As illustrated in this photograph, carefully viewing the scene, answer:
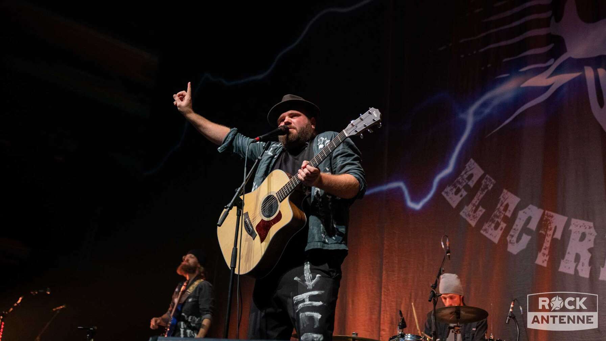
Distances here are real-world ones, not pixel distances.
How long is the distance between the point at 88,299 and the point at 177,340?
5.56m

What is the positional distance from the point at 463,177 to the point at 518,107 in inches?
30.1

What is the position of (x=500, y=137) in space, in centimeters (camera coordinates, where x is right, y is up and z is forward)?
(173, 29, 474)

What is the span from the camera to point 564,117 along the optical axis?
4465 mm

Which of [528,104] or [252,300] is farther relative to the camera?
[528,104]

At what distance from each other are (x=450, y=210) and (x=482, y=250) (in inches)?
17.8

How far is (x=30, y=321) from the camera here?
6.80 m

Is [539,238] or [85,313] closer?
[539,238]

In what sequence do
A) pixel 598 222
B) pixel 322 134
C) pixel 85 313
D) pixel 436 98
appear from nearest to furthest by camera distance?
pixel 322 134 → pixel 598 222 → pixel 436 98 → pixel 85 313

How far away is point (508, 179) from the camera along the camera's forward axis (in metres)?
4.59

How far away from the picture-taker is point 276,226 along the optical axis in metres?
2.57

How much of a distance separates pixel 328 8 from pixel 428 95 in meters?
1.98

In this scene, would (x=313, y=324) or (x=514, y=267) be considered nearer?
(x=313, y=324)

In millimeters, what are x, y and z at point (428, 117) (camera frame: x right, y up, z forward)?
(1207, 506, 5215)

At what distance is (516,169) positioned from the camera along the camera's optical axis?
457 centimetres

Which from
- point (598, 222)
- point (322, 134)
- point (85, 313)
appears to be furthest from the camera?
point (85, 313)

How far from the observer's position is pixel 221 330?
6.28 meters

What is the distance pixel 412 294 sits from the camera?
4.81 meters

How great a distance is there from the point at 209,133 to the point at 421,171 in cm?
246

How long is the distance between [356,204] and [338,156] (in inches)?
113

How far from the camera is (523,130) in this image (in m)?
4.63

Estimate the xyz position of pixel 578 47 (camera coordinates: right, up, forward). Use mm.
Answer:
(2284, 1024, 4496)

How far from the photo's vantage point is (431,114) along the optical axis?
5203 mm
